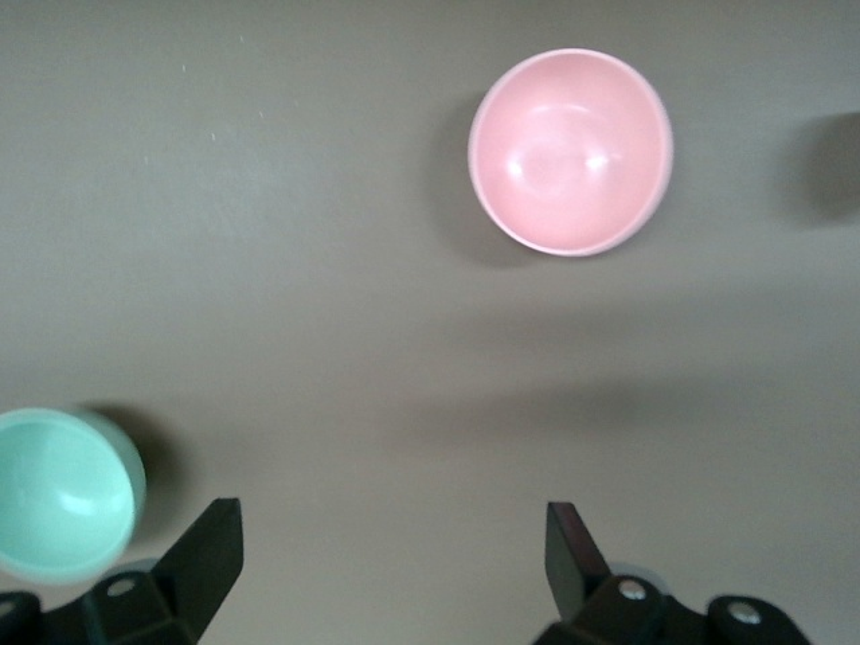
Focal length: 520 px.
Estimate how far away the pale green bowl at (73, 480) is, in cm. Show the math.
Actual size ~ 13.5 cm
Edge pixels: (72, 411), (72, 582)
Apparent size = 582 - 411 = 171 px
Depth = focal length * actual size / apparent size = 520 * 13.5 / 171 = 41.1 cm
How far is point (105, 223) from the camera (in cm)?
41.6
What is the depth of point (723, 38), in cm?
38.9
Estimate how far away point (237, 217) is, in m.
0.414
